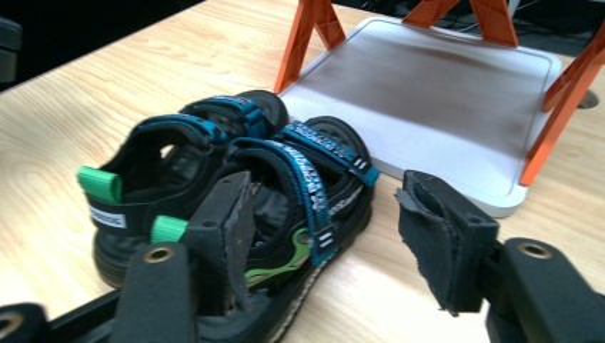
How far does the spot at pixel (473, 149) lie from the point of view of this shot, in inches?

The depth is 10.3 in.

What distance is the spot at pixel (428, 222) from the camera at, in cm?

It's roughly 8.2 cm from the lens.

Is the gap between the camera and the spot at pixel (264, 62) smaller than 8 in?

no

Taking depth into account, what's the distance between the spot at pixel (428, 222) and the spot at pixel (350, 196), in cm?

Straight line: 11.3 cm.

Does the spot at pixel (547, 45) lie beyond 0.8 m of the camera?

yes

